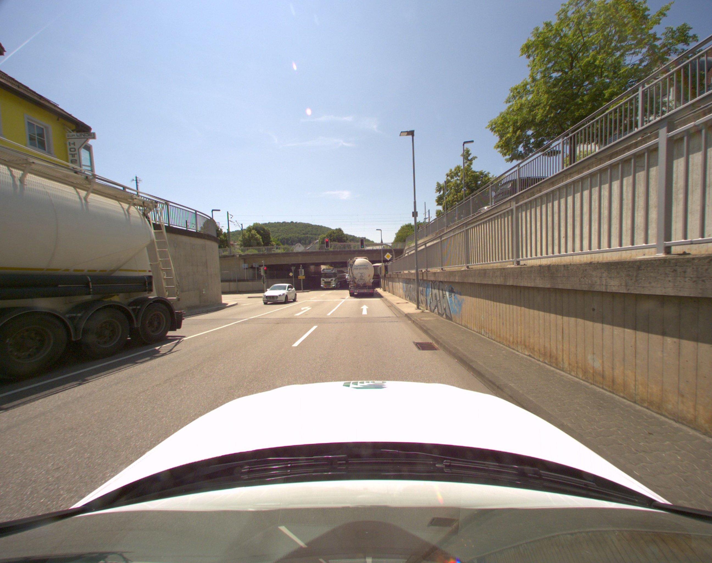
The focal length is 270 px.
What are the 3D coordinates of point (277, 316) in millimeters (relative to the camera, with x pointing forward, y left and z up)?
(12532, 3916, -1667)

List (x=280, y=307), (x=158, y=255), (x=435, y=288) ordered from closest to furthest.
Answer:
(x=158, y=255) < (x=435, y=288) < (x=280, y=307)

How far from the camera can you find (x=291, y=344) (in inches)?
264

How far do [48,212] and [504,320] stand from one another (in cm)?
868

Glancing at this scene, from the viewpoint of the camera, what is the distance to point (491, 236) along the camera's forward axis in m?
5.92

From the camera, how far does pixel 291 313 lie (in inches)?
536

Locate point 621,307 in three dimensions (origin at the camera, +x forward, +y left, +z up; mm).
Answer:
(2906, -2841, -292)

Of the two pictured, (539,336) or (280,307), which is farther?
(280,307)

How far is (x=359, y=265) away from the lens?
25052 mm

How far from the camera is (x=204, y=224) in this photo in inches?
680

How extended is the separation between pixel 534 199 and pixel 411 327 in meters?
5.36

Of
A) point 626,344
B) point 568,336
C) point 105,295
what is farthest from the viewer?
point 105,295

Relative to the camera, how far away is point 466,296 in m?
7.30

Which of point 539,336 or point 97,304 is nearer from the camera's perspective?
point 539,336

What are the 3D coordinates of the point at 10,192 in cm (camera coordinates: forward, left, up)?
(425, 559, 137)

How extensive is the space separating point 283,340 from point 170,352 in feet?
8.30

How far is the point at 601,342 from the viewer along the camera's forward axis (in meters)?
3.17

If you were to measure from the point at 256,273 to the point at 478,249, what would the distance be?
42.6 m

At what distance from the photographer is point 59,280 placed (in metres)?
4.89

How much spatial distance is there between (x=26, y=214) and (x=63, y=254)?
0.83 m

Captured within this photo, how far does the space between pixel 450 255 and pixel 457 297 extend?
59.2 inches

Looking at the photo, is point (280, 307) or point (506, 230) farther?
point (280, 307)

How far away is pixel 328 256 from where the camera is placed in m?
48.0
